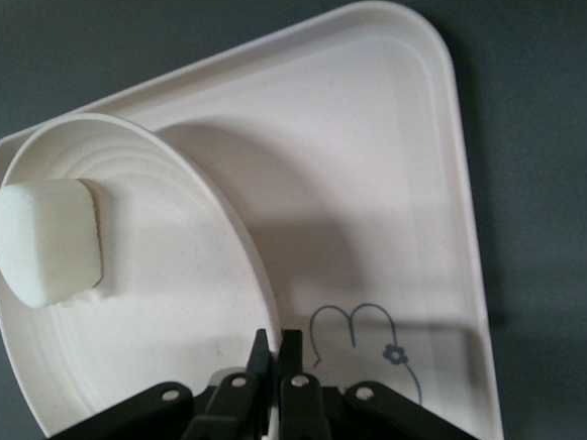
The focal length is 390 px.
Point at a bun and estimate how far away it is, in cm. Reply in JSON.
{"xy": [47, 241], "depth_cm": 17.8}
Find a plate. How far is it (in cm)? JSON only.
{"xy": [162, 370], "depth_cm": 20.0}
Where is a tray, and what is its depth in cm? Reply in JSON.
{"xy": [395, 179], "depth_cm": 15.7}
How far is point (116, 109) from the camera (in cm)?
21.7
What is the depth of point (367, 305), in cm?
17.0
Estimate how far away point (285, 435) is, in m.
0.087
